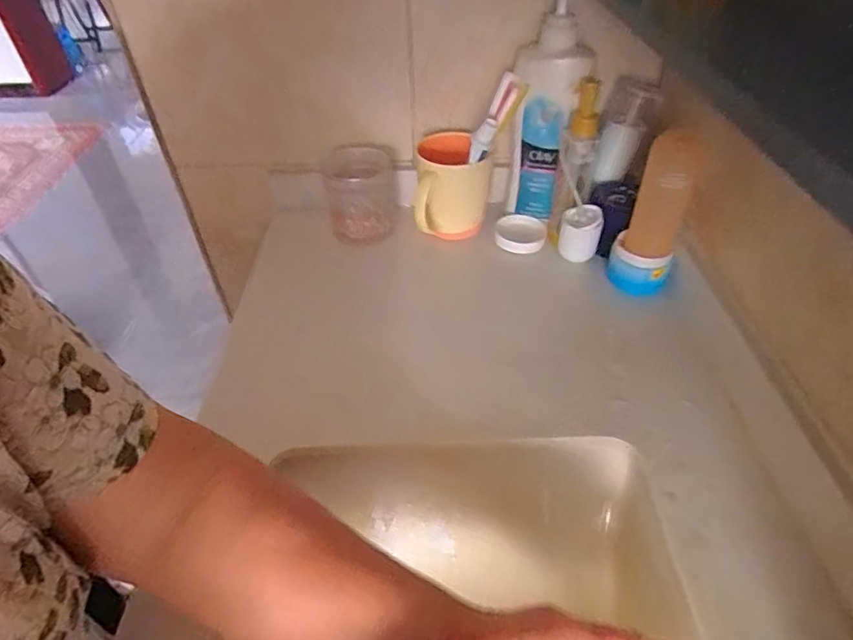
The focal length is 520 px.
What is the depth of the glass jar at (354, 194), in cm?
62.0
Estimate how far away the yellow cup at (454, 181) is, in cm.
61.1
